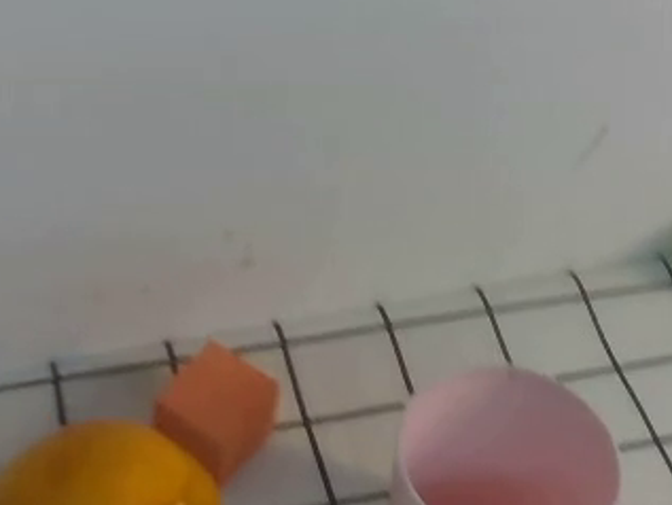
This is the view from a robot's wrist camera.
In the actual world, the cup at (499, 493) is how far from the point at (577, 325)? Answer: 4.4 in
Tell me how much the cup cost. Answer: The photo can't show its price.
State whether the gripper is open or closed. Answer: Can't tell; no gripper is visible.
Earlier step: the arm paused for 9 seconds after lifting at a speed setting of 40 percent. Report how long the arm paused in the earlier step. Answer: The arm paused for 9 seconds.
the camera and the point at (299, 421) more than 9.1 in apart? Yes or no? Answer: yes
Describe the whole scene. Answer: A pink cup, an orange block and a rounded yellow-orange object sit on a white surface with a grid of dark lines. The cup and the rounded object are cut off by the bottom edge of the photo. Behind them is a plain, pale grey-white area with a few faint marks.
